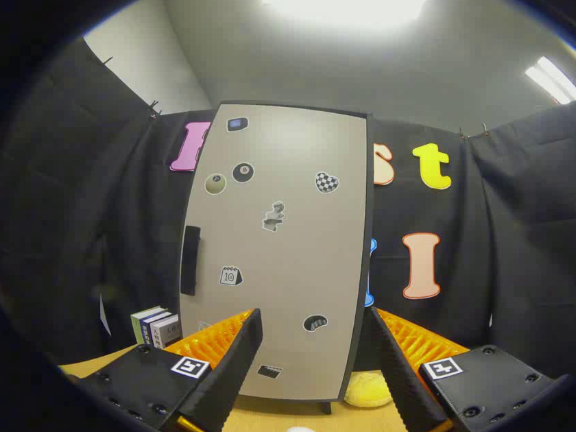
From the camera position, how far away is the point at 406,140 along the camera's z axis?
80.1cm

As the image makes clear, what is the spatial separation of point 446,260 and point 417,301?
0.205 m

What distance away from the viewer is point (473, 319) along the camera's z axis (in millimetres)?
545

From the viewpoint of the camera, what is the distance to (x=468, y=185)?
2.207ft

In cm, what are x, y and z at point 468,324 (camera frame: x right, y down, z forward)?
(66.8, 47.8, 55.2)

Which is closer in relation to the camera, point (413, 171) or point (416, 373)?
point (416, 373)

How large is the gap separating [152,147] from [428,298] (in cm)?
147.1

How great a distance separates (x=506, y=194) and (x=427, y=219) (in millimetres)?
380

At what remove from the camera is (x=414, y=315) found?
2.144 ft

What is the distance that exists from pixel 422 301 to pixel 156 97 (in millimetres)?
2289

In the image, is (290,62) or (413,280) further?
(290,62)

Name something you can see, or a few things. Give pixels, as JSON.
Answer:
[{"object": "dark handle", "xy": [190, 259]}, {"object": "shoe cabinet", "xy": [282, 242]}]

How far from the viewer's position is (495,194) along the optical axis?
609 mm

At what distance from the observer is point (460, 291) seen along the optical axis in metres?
0.605

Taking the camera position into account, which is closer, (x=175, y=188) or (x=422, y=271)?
(x=422, y=271)

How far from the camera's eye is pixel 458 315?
0.585 metres

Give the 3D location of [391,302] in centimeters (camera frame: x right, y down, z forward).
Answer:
(35.6, 35.5, 67.9)

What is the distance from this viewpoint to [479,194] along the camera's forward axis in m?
0.650
